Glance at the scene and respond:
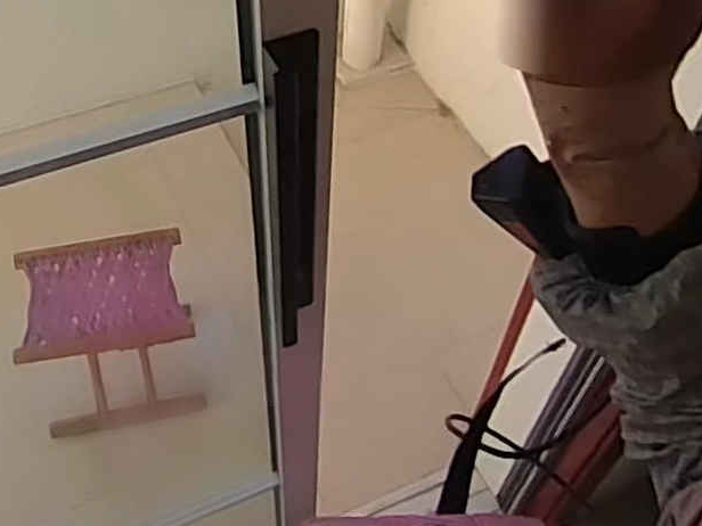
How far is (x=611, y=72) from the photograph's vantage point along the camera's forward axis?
0.279 metres

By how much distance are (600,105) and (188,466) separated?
4.749 feet

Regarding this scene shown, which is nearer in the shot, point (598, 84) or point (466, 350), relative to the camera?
point (598, 84)

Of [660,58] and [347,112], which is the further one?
[347,112]

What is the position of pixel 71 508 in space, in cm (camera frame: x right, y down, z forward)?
(-56.7, 49.8, 158.5)

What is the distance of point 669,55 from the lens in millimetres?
286

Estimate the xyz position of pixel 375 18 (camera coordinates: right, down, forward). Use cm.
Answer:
(6.7, -67.2, 219.1)

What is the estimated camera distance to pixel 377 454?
5.647 ft

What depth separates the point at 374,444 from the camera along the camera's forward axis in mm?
1728

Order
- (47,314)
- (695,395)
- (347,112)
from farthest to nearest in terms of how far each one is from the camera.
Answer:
(347,112), (47,314), (695,395)

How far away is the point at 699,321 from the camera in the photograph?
12.72 inches

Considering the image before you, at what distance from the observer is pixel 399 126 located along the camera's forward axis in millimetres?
2043

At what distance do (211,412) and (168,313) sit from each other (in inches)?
10.86

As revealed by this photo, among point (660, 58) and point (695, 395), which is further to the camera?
point (695, 395)

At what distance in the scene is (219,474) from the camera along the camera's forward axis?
1.594m

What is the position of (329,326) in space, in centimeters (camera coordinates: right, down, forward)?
(-4.8, 14.5, 181.3)

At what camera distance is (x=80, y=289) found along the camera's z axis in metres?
1.430

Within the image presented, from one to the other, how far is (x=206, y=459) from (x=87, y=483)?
243 mm

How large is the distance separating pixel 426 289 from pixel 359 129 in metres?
0.615

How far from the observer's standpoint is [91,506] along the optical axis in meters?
1.580

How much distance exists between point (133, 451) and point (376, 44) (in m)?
1.302

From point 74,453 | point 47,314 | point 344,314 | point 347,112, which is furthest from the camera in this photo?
point 347,112

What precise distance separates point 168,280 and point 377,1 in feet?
3.638
